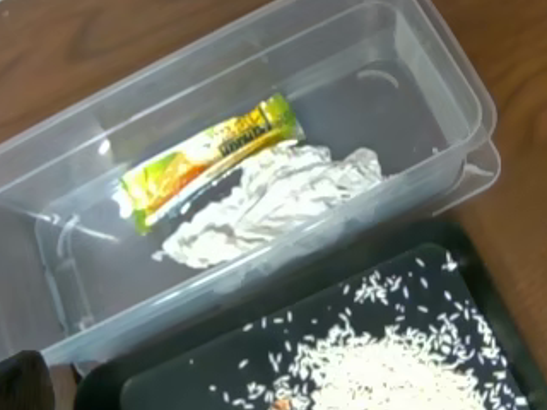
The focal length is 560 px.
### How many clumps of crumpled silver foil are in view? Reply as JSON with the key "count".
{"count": 1}

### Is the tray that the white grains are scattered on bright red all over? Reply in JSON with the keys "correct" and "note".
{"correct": false, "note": "The tray under the white grains is black, not bright red."}

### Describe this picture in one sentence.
A clear plastic container holding a colourful wrapper and some crumpled foil sits on a wooden surface, next to a black tray with white grains scattered on it.

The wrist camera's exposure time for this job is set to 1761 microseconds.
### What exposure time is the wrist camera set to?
1761 microseconds

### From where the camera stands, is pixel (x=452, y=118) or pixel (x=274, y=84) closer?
pixel (x=452, y=118)

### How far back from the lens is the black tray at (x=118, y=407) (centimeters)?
38.8 cm

